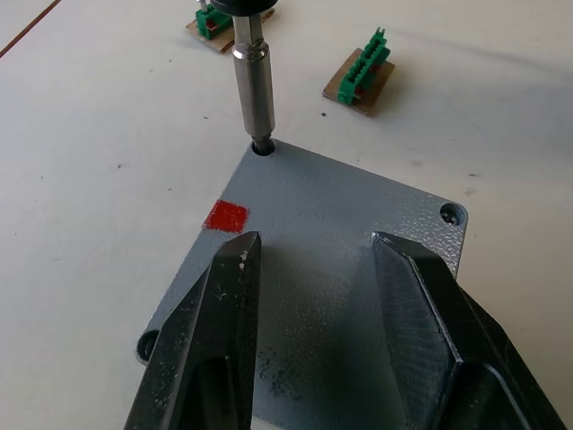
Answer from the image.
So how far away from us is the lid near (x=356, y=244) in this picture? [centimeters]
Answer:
About 10.2 cm.
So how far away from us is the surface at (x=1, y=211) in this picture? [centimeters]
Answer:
About 16.5 cm.
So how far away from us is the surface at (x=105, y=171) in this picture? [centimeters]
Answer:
About 17.8 cm.
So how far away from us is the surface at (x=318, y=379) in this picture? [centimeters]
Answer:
About 8.7 cm.
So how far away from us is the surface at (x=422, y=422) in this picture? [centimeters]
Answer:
About 6.9 cm.
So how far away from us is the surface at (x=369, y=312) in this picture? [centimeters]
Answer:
About 9.5 cm.
